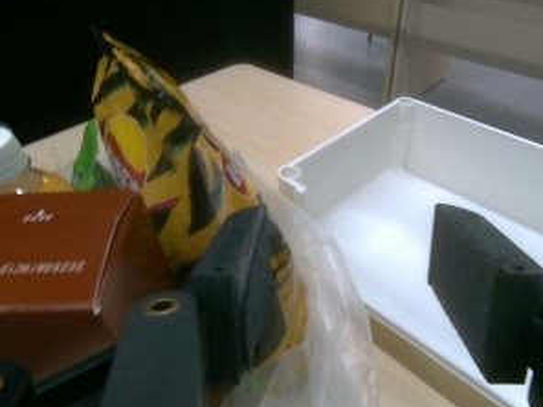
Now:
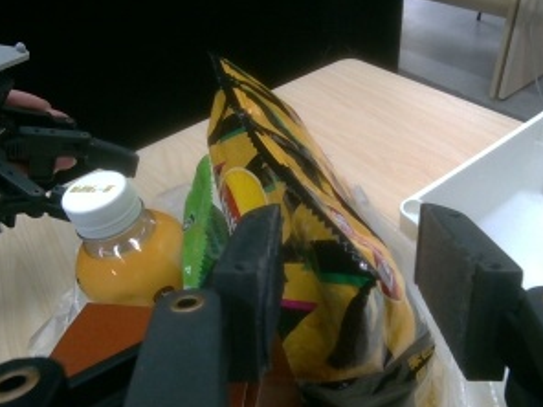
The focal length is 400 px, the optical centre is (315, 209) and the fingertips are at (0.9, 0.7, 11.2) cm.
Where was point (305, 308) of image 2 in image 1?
[171, 206]
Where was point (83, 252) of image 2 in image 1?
out of view
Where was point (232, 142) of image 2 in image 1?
[113, 96]
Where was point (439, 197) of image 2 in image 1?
[312, 166]
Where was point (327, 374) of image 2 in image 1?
[189, 242]
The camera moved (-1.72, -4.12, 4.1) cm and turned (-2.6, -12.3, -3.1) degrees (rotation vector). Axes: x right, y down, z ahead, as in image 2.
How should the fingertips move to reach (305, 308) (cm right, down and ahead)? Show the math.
Match in image 1: (171, 206)
Lens distortion: small
With the camera's turn undone = (171, 206) rotated by (2.6, 12.3, 3.1) degrees = (263, 183)
Disparity in y = 183 - 308 = -125 px
Pixels from centre = 183 - 209 = -26 px
Depth = (focal length * move down - pixels from centre * move ahead) / disparity = (400 * (-4.12) - (-26) * 4.1) / (-125) = (-1648 - (-106.6)) / (-125) = -1541.4 / (-125) = 12.3 cm
Right of the camera = (x - centre x) * depth / focal length = (305 - 315) * 12.3 / 400 = -0.3 cm
Down from the camera = (y - centre y) * depth / focal length = (308 - 209) * 12.3 / 400 = 3.0 cm
From the fingertips = (right, down, depth) - fingertips = (-0.3, 3.0, 12.3) - (0.9, 0.7, 11.2) = (-1.2, 2.3, 1.1) cm
Between the fingers? no
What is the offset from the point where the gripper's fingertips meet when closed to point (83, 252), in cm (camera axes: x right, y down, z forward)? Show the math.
Match in image 1: out of view, so can't triangulate
Estimated depth ~ 19.5 cm
Right of the camera = (x - centre x) * depth / focal length = (83 - 315) * 19.5 / 400 = -11.3 cm
Down from the camera = (y - centre y) * depth / focal length = (252 - 209) * 19.5 / 400 = 2.1 cm
From the fingertips = (right, down, depth) - fingertips = (-11.3, 2.1, 19.5) - (0.9, 0.7, 11.2) = (-12.2, 1.4, 8.3) cm
Between the fingers? no
